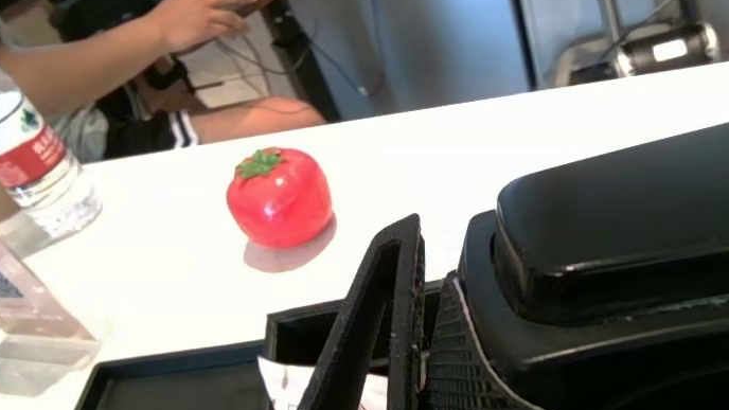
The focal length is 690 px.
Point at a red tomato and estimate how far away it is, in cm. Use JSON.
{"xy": [279, 201], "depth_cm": 49.5}
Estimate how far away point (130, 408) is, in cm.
46.0
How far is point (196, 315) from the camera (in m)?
0.512
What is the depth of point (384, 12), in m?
1.943
